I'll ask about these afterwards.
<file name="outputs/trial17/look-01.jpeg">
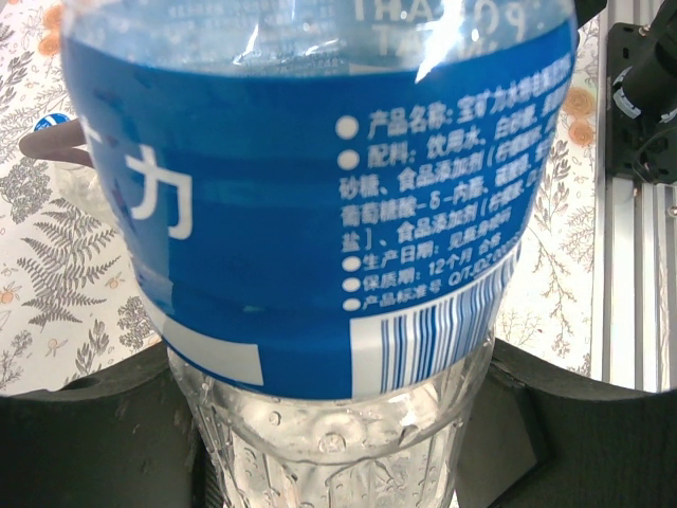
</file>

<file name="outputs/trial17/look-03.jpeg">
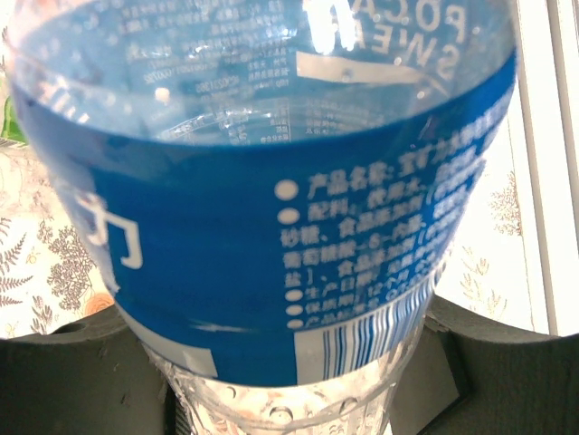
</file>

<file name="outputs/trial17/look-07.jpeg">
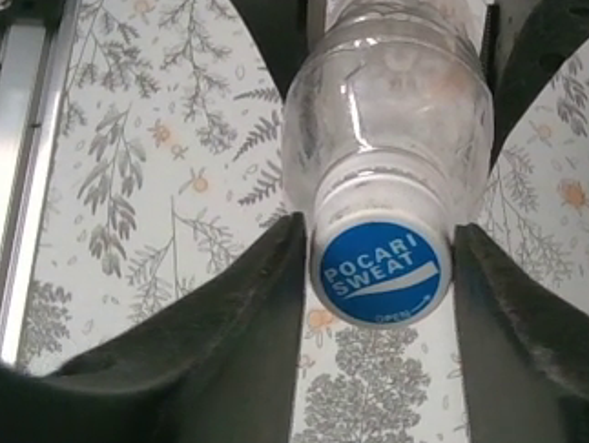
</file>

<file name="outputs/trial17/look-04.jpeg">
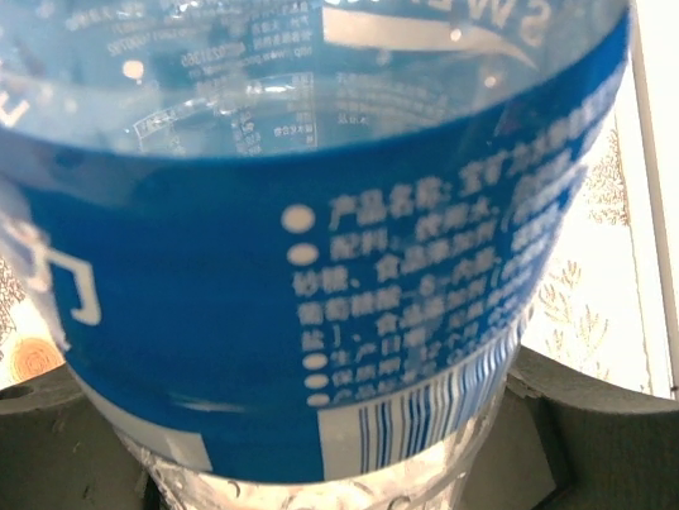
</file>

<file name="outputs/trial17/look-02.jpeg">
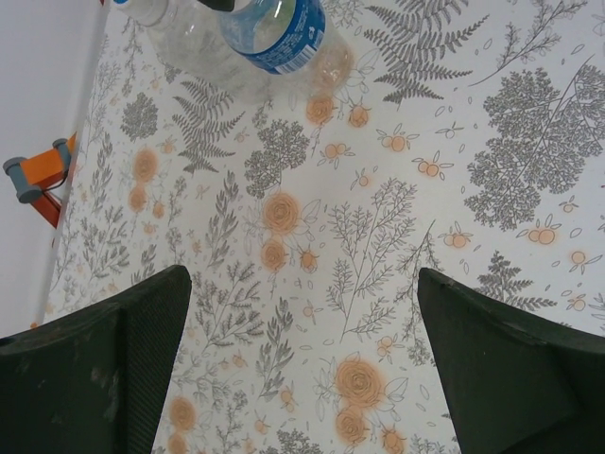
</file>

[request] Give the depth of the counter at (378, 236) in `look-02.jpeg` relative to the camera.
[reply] approx. 12.8 inches
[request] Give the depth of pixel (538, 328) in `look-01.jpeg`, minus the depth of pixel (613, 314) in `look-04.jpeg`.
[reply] 3.6 inches
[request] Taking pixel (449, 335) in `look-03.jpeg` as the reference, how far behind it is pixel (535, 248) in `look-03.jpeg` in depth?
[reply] approx. 8.7 inches
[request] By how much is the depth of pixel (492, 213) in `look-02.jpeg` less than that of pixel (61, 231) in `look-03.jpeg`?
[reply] 2.2 inches
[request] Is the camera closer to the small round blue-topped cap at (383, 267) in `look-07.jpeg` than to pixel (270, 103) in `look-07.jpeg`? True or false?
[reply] true
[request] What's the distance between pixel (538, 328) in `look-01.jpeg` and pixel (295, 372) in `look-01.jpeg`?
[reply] approx. 14.8 inches
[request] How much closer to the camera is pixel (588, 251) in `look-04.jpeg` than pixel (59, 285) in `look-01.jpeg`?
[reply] 4.2 inches
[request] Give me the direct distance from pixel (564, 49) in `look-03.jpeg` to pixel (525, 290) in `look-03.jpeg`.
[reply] approx. 7.8 inches
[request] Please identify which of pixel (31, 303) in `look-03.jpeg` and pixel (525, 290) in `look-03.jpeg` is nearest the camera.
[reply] pixel (525, 290) in `look-03.jpeg`
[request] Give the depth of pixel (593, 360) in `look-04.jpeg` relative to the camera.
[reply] approx. 11.5 inches
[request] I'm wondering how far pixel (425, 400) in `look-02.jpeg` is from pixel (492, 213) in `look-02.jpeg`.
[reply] approx. 6.4 inches
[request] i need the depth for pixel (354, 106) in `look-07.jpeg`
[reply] approx. 6.7 inches
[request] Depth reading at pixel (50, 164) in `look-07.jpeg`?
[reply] approx. 17.9 inches
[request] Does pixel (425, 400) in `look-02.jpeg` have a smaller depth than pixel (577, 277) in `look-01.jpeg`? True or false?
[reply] true
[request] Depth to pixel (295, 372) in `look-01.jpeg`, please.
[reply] approx. 2.5 inches
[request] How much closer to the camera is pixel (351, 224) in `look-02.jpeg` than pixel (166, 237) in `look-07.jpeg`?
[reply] 4.4 inches
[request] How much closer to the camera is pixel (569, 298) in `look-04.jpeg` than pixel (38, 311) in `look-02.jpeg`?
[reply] 10.6 inches
